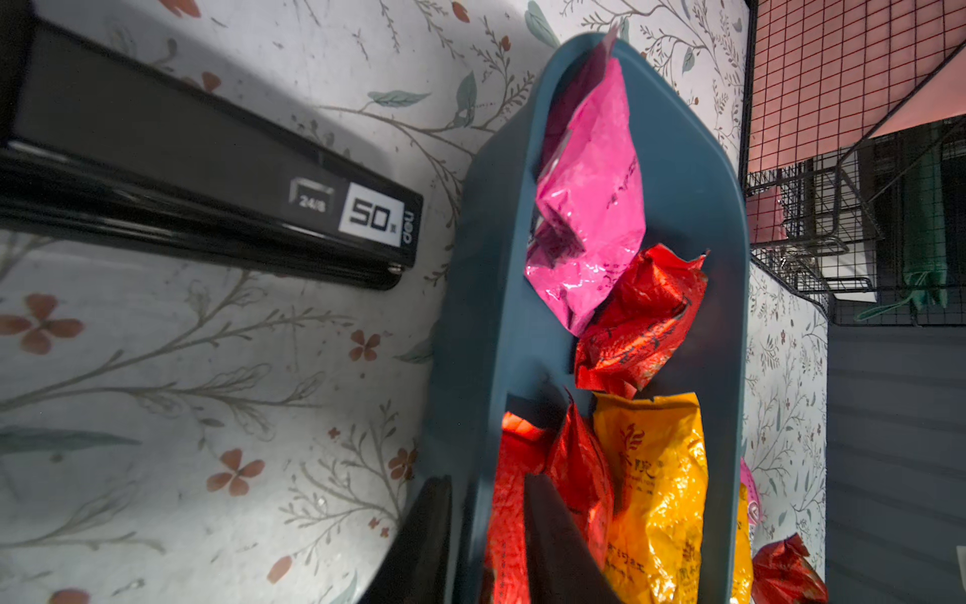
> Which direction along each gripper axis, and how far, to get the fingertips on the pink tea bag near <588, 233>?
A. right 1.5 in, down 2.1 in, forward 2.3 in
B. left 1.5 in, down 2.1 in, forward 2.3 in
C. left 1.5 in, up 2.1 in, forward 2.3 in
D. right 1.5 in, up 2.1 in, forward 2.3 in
D
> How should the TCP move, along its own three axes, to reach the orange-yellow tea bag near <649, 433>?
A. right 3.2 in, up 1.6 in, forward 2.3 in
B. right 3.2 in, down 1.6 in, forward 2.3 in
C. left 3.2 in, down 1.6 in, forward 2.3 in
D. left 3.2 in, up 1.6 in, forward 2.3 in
B
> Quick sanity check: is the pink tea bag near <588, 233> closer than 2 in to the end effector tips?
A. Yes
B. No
B
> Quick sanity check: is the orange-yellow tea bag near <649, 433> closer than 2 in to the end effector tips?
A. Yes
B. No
B
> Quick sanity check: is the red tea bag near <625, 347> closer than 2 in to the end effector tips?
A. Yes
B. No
B
